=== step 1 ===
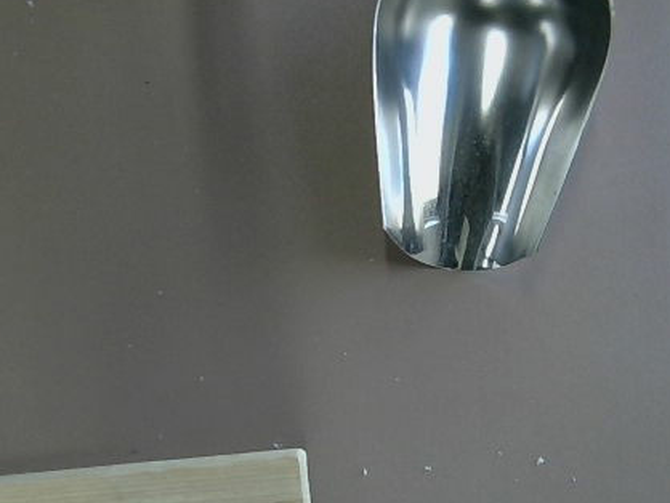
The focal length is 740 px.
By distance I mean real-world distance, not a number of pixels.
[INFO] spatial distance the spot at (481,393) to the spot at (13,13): 11.0 inches
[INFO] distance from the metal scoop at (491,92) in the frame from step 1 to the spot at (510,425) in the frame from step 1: 5.9 inches
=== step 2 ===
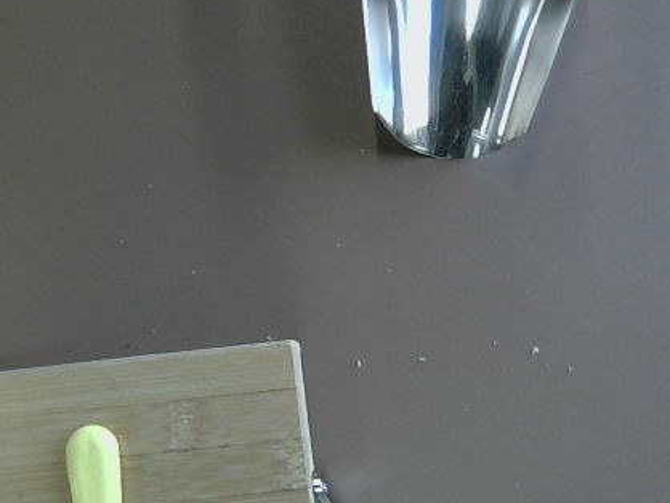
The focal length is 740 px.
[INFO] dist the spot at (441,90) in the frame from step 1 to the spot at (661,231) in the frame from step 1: 4.7 inches
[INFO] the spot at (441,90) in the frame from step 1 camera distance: 12.7 inches
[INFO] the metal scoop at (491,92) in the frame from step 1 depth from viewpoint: 12.7 inches
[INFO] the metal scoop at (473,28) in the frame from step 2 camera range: 12.7 inches
